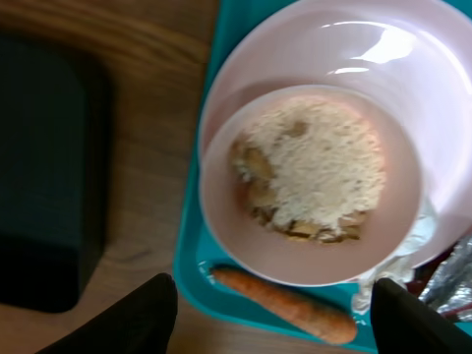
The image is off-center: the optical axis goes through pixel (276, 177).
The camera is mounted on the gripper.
How far is the smooth orange carrot from the closed-fingertip point along each camera axis (x right, y down, z forward)? Report x, y, z in centimetres, measured from the fingertips. [3.3, 7.4, 14.9]
